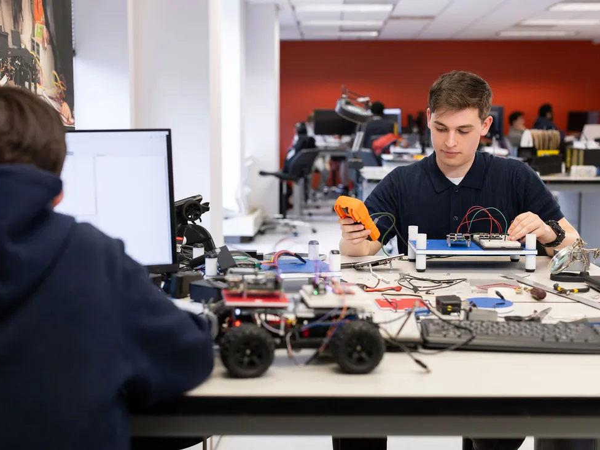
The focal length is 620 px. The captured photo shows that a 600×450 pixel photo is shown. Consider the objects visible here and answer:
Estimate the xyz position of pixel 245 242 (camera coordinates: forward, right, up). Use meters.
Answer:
(6.27, -0.55, -0.17)

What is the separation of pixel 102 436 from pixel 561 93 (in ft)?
40.6

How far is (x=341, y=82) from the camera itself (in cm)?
1178

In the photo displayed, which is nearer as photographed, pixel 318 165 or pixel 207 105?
pixel 207 105

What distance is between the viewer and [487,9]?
830 centimetres

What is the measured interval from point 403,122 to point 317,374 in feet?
36.4

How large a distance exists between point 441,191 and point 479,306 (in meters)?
0.78

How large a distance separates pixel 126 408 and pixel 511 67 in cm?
1192

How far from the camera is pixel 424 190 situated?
6.99 ft

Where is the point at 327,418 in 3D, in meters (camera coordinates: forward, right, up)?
(0.96, 0.04, -0.30)

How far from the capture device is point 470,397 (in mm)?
943

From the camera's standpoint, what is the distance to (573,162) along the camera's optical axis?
4589 mm

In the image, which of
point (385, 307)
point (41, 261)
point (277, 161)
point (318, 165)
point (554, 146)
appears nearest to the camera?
point (41, 261)

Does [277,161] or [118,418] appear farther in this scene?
[277,161]

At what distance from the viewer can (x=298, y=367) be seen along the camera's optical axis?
107cm

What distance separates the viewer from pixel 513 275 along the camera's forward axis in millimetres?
1731

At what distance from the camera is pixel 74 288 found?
0.84 metres

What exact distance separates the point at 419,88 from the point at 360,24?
8.15 feet

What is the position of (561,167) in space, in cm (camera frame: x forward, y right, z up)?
(445, 187, 41)

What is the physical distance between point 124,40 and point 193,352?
239 centimetres

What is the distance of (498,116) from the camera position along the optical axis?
6.42 m

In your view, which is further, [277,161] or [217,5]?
[277,161]

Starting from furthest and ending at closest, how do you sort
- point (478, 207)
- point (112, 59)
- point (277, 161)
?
point (277, 161)
point (112, 59)
point (478, 207)
